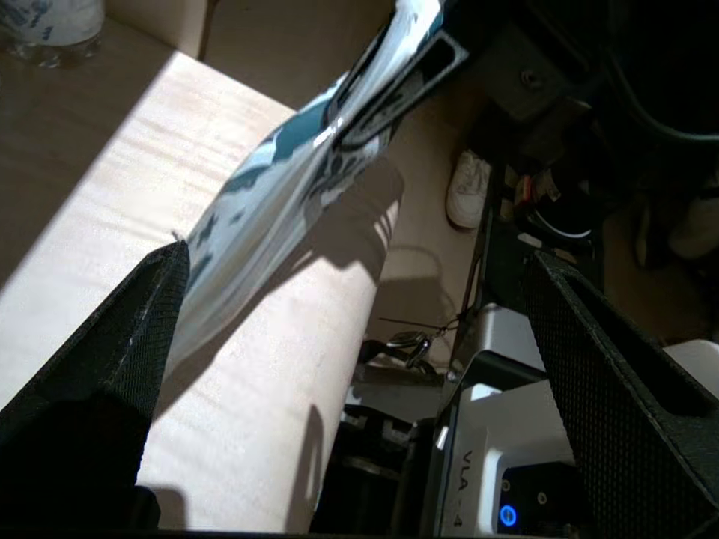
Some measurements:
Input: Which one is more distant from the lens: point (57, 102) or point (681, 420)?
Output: Point (57, 102)
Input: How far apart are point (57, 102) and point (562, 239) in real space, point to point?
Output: ~50.3 cm
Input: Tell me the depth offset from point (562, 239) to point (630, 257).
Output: ~117.8 cm
